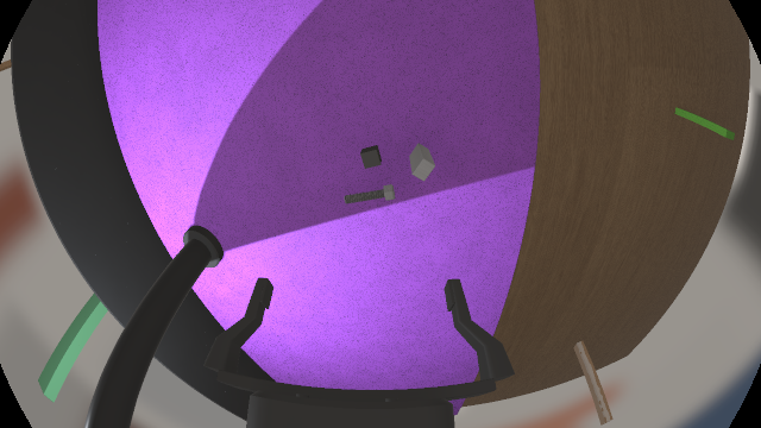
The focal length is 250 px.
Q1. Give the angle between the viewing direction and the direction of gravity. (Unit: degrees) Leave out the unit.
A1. 32

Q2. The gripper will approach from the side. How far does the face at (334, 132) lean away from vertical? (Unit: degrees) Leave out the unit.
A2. 90

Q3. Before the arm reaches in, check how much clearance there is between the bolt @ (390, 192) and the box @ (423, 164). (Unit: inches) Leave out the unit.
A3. 1.6

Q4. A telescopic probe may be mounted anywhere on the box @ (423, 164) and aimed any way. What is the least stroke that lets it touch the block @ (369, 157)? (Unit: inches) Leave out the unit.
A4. 1.4

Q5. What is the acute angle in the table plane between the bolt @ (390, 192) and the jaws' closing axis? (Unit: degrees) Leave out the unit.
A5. 11

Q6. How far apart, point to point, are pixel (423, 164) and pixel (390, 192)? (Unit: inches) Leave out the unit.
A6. 2.9

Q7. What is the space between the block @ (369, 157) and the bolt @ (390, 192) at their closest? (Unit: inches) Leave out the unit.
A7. 1.2

